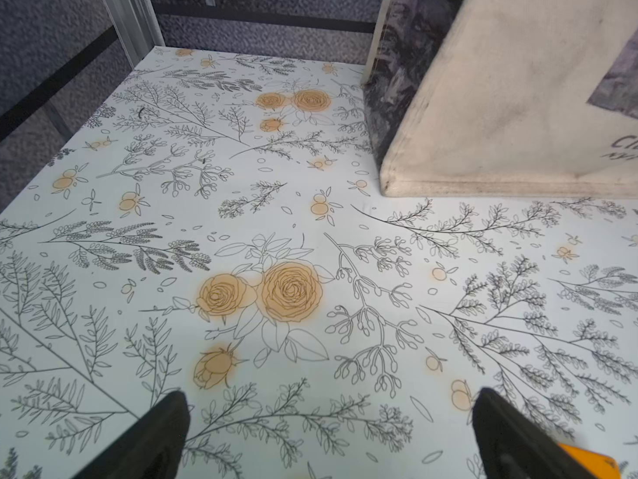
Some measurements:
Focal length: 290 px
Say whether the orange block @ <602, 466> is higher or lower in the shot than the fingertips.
lower
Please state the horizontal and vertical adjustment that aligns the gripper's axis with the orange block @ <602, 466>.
11.9 centimetres right, 5.1 centimetres down
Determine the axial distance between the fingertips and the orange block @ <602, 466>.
0.8 centimetres
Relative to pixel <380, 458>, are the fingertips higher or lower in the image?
higher
